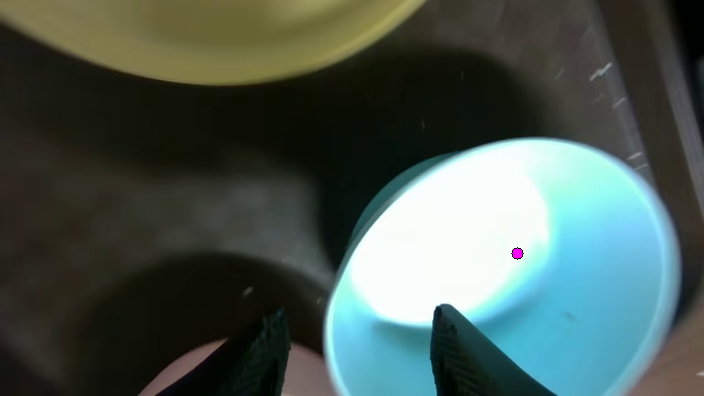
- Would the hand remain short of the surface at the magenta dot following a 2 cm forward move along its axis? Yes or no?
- yes
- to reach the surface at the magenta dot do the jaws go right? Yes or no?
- yes
